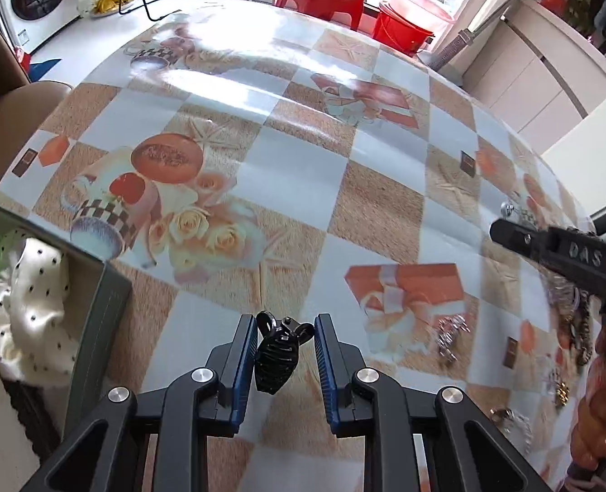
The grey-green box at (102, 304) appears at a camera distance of 9.9 centimeters.
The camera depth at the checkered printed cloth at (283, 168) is 17.9 centimeters.
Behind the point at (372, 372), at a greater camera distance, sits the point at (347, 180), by 10.8 centimeters.
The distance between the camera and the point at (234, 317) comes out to 13.9 centimeters.
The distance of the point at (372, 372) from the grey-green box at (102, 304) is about 11.3 centimeters.
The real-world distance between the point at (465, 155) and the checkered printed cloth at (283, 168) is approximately 18.6 centimeters.
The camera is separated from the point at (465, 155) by 23.3 centimeters.
